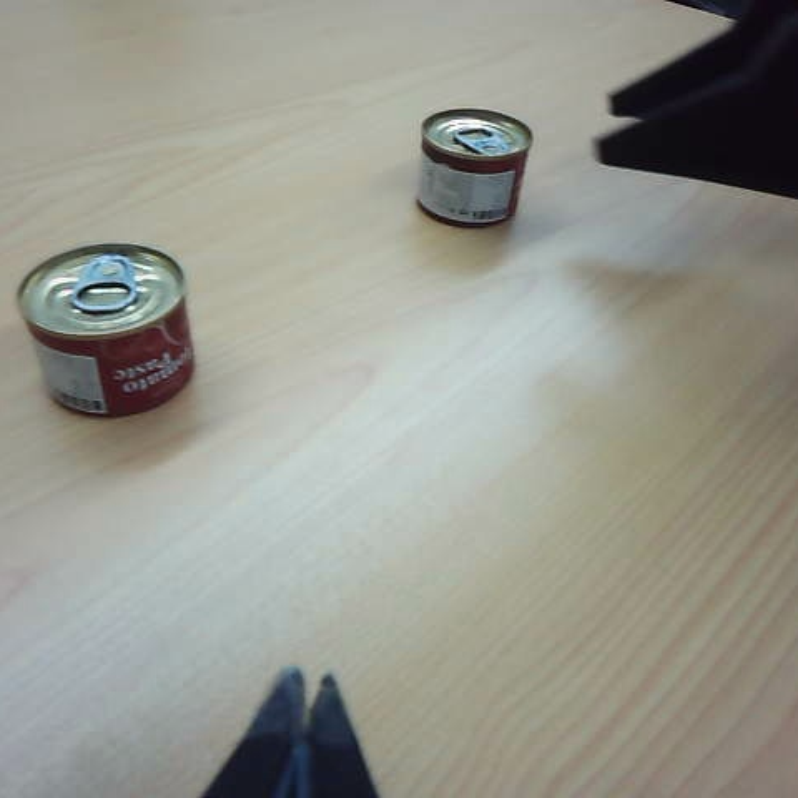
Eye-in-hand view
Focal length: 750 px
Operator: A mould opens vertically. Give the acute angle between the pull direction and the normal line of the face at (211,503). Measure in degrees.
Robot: 0
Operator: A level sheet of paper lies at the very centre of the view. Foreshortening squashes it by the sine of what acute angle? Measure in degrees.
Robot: 43
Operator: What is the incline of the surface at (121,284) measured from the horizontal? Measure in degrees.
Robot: 2
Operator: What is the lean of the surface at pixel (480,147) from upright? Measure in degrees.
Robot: 86
